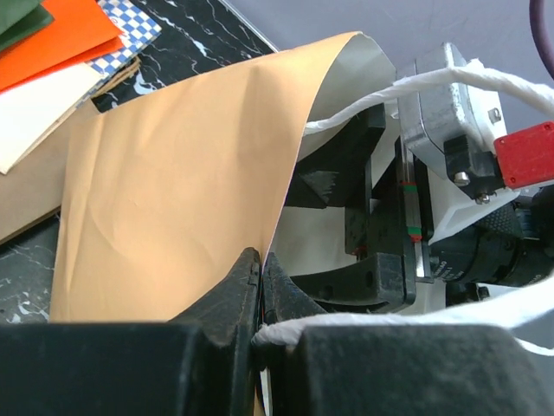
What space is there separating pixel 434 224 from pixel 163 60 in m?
0.469

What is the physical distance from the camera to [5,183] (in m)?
0.335

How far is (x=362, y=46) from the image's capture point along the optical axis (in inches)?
7.18

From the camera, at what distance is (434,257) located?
20.4cm

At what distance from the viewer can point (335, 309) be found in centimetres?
19.8

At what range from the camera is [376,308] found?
173 mm

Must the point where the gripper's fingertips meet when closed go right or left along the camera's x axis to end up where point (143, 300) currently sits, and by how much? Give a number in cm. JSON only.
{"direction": "left", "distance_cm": 6.4}

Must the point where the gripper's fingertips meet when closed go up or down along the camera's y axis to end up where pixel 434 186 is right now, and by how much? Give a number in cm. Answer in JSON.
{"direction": "up", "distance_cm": 2.9}

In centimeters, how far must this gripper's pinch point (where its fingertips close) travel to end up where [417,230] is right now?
7.9

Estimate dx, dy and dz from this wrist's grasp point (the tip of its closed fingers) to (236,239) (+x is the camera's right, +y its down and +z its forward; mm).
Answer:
(-10, -6, 9)

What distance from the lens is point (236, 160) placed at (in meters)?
0.166

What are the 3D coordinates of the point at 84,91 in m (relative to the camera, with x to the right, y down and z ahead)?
(-0.206, -0.124, 0.392)

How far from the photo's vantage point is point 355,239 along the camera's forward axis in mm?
249

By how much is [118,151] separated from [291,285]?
7.76 inches

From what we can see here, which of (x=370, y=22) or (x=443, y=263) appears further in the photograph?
(x=370, y=22)

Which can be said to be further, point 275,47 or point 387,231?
point 275,47

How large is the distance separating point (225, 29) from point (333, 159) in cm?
46.8

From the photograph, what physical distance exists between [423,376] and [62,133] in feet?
1.391

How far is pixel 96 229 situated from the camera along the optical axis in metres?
0.247

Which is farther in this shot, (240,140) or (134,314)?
(134,314)

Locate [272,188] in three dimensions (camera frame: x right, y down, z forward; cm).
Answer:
(-0.2, -0.7, 14.5)

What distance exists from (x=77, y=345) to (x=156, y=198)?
182 mm

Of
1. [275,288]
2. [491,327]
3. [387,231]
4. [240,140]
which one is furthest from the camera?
[387,231]

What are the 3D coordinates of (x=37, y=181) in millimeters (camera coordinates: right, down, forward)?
(-229, -25, 348)

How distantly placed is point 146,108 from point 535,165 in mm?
211

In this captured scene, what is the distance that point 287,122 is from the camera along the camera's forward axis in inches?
5.56

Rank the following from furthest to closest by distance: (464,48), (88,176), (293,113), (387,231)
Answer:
(464,48), (88,176), (387,231), (293,113)
